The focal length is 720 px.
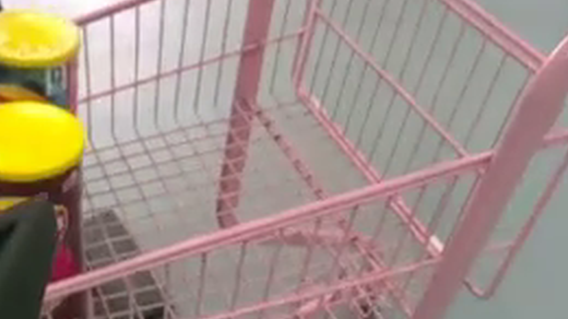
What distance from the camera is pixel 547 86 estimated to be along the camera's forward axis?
469mm

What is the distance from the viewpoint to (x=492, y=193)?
1.697 ft

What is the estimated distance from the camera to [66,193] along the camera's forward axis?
431 mm

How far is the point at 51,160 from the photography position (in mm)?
410

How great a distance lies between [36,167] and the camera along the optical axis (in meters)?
0.405

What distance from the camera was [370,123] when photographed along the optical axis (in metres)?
1.693
